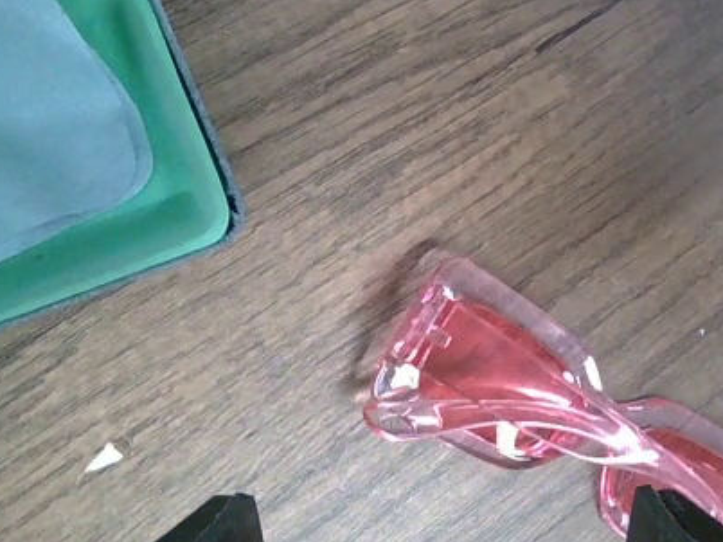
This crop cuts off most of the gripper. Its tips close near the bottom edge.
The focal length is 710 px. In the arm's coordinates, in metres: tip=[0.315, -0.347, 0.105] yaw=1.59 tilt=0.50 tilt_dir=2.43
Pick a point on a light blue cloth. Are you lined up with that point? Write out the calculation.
Light blue cloth: at (0, 135)
Going straight down, the gripper lands at: (323, 386)
Offset right in the picture: about -0.070 m
Offset up in the picture: about 0.061 m
Picture right, in the arm's axes = (cos(yaw), sin(yaw)) = (cos(1.59), sin(1.59)) = (-0.019, 1.000)
Picture up, in the arm's axes = (-sin(yaw), cos(yaw)) = (-1.000, -0.019)
Move = offset right * picture right + offset up * picture up = -0.070 * (-0.019, 1.000) + 0.061 * (-1.000, -0.019) = (-0.060, -0.071) m
Goal = tip + move = (0.315, -0.347) + (-0.060, -0.071) = (0.255, -0.418) m
Distance to move = sqrt((-0.060)^2 + (-0.071)^2) = 0.093 m
Lined up (within 0.02 m)? 0.093 >= 0.02, so no
